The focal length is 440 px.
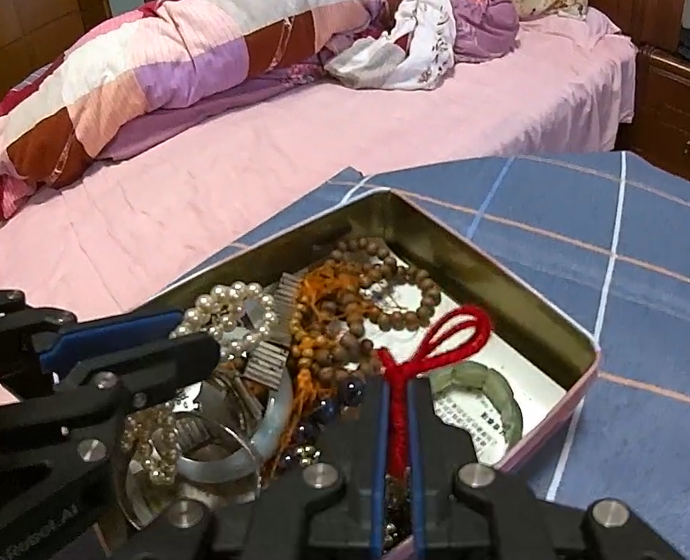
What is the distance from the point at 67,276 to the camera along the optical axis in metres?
0.531

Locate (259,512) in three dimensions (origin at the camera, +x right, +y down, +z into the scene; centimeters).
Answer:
(-1.6, 4.2, 7.0)

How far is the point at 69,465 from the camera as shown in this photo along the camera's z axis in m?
0.076

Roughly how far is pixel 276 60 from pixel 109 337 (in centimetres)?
83.6

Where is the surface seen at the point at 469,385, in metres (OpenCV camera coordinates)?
(0.056, 0.048, 0.189)

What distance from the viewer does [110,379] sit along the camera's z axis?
107mm

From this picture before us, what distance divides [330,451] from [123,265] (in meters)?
0.529

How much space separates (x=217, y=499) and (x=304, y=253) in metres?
0.130

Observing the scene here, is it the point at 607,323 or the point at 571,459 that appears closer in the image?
the point at 571,459

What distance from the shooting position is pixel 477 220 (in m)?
0.270

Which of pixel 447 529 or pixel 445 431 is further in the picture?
pixel 445 431

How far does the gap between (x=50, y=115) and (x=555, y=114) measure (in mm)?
1023

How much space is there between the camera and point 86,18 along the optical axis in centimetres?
186.9

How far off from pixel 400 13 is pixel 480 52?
0.748ft

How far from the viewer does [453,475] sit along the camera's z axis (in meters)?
0.079

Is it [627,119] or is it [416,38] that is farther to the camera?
[627,119]

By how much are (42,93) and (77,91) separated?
4.28 inches

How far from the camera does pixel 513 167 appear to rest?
12.06 inches

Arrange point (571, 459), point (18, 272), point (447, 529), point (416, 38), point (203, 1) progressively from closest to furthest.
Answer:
point (447, 529) → point (571, 459) → point (18, 272) → point (203, 1) → point (416, 38)

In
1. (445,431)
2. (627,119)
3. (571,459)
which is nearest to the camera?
(445,431)

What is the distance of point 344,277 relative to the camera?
0.217 metres

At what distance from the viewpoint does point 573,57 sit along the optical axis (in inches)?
39.37

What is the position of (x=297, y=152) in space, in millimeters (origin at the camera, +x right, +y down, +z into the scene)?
(-78, -201, 673)
